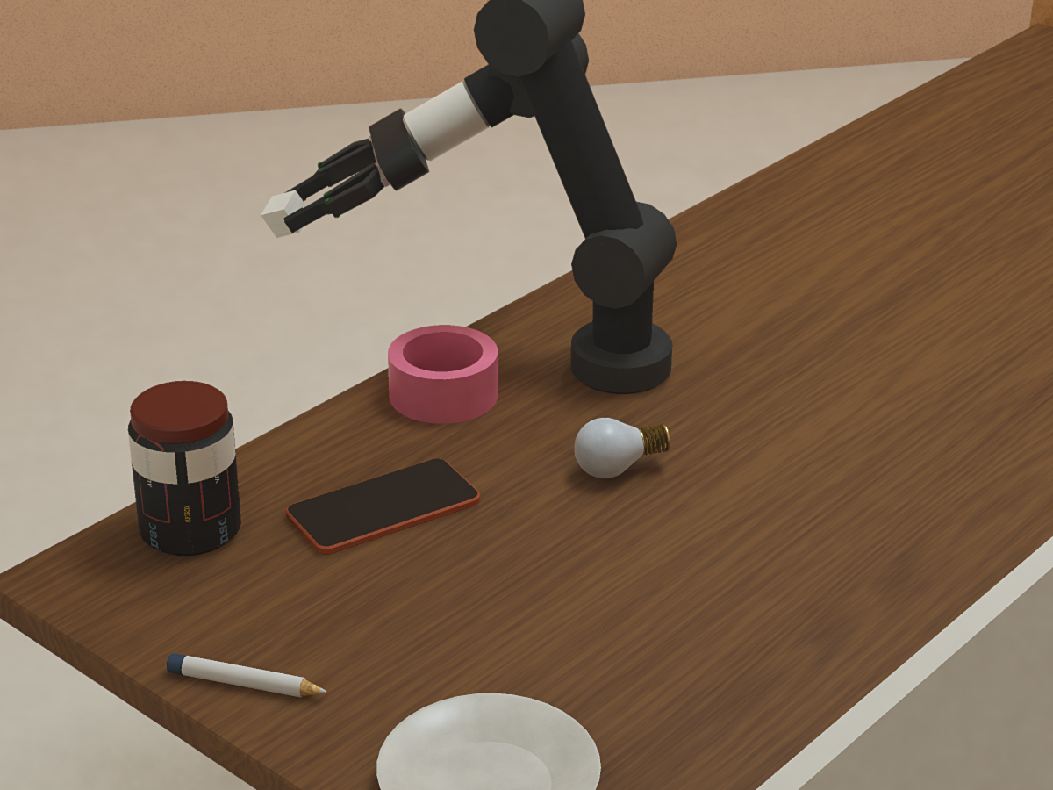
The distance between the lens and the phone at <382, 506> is 1.8m.
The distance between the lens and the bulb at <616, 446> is 1.8m.
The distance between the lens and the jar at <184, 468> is 1.7m.
